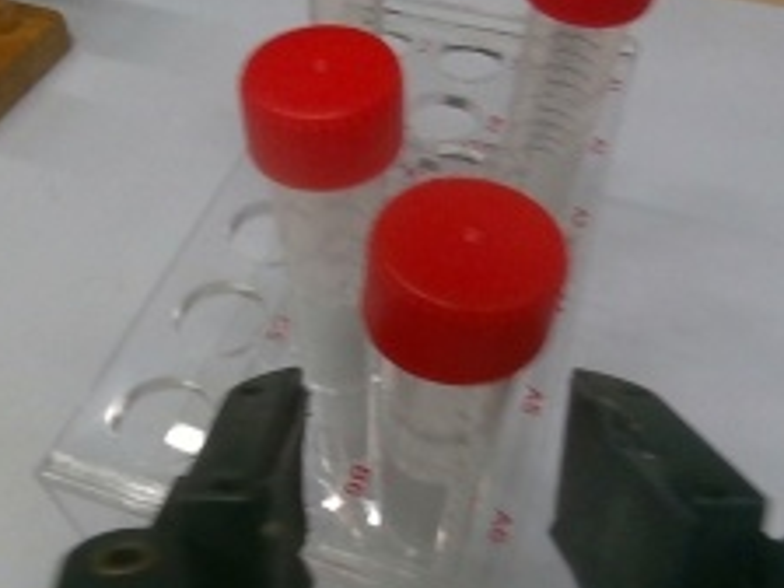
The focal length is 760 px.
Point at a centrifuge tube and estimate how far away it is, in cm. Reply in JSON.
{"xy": [544, 162], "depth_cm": 14.3}
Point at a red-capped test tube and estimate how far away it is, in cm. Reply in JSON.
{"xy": [467, 274], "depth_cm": 6.6}
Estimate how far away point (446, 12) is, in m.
0.20
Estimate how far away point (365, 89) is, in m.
0.09
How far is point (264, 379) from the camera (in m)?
0.10
